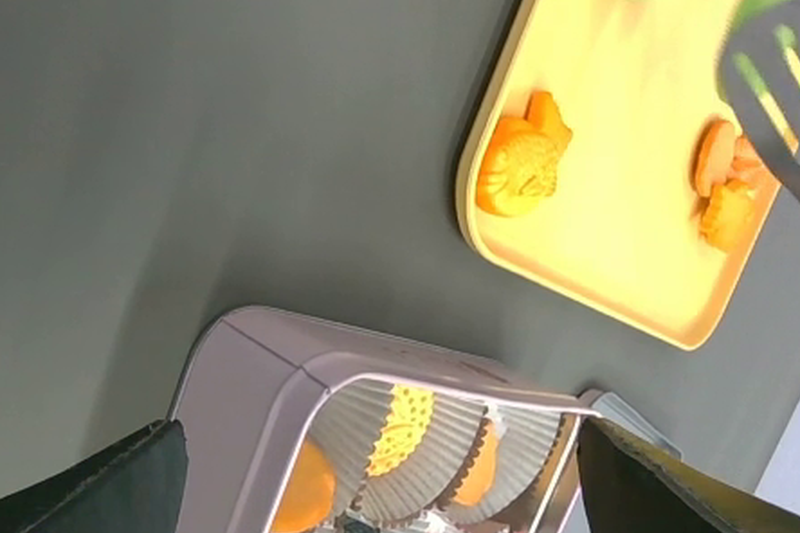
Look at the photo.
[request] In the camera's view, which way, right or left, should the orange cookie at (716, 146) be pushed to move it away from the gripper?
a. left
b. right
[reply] b.
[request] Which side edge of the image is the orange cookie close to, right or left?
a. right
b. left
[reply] a.
